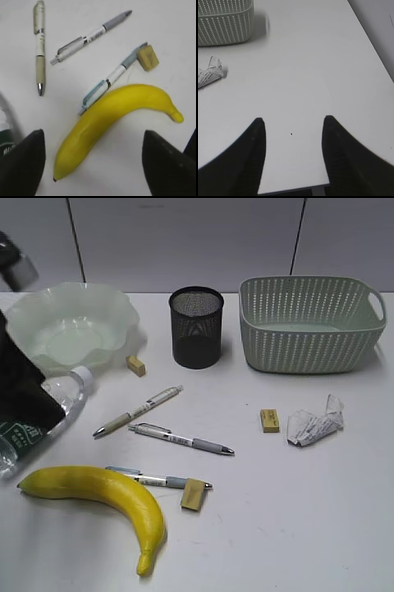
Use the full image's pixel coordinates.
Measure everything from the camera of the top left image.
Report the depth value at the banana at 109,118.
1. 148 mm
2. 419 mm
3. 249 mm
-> 3
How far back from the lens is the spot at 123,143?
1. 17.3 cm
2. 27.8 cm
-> 2
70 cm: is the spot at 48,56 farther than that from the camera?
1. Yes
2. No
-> 2
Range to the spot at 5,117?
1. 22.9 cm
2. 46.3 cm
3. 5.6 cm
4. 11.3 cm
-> 1
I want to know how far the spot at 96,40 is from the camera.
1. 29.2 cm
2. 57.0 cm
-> 1
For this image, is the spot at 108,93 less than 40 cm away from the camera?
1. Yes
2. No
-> 1
